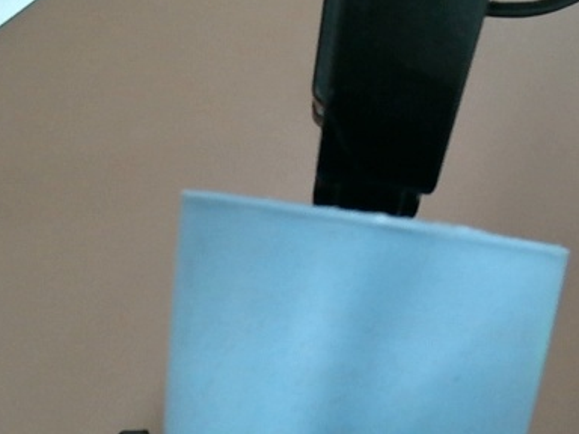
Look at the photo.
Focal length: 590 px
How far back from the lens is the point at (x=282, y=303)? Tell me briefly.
Roughly 98 mm.

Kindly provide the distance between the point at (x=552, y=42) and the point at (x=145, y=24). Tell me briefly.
approx 498 mm

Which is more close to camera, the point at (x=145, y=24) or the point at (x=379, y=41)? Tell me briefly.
The point at (x=379, y=41).

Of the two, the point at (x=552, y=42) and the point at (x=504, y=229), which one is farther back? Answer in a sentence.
The point at (x=552, y=42), it's more distant.

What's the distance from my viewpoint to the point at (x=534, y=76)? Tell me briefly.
Maybe 701 mm.

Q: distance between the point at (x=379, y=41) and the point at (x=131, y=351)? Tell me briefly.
Estimated: 475 mm.

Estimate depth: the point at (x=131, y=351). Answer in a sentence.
I'd say 546 mm.

